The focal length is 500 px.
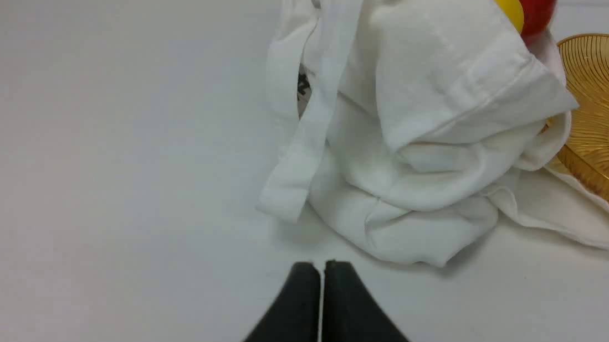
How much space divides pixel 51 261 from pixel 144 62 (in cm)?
20.8

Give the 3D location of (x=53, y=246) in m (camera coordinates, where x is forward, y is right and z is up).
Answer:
(0.281, -0.139, -0.042)

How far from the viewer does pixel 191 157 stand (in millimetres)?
341

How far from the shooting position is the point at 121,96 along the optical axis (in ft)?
1.27

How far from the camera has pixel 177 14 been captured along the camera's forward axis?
1.614 ft

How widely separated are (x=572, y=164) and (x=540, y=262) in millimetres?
75

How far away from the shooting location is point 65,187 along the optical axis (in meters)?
0.31

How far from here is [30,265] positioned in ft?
0.89

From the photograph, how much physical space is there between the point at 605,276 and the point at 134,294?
263mm

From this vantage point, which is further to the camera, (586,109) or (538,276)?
(586,109)

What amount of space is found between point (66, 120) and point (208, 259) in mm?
167

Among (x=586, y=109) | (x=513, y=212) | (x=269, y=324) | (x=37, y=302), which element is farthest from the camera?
(x=586, y=109)

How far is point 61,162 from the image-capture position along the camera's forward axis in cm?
33.0

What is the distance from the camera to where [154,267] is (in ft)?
0.90

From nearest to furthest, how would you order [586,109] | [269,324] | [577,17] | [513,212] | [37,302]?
[269,324] → [37,302] → [513,212] → [586,109] → [577,17]

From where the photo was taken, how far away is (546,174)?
347 mm

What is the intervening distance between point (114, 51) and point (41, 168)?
0.15 m

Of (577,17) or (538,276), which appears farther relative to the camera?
(577,17)

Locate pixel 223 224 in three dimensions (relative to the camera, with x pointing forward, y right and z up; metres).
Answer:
(0.299, -0.048, -0.032)

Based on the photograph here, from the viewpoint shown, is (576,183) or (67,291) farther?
(576,183)

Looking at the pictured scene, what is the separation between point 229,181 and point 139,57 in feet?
0.57

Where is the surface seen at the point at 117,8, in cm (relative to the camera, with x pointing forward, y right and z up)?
(49.4, -18.2, 15.9)

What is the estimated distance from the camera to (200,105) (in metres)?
0.39
